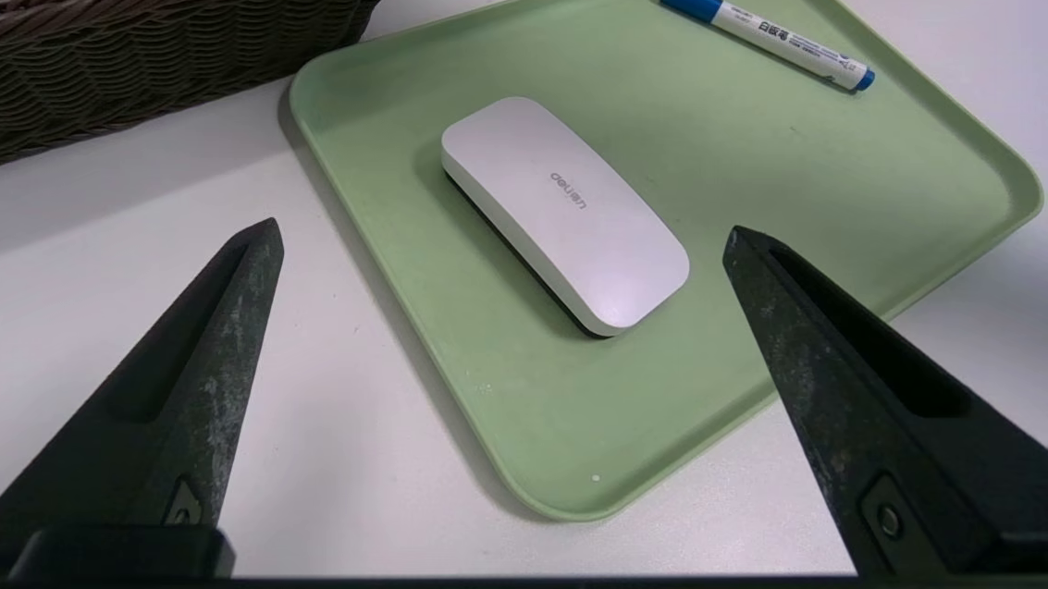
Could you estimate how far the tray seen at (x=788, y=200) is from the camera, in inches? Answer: about 13 inches
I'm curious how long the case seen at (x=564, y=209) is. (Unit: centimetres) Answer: about 13 centimetres
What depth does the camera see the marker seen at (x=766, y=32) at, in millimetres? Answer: about 380 millimetres
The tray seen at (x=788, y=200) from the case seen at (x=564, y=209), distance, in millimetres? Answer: about 150 millimetres
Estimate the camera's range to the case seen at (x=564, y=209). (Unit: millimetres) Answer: about 270 millimetres
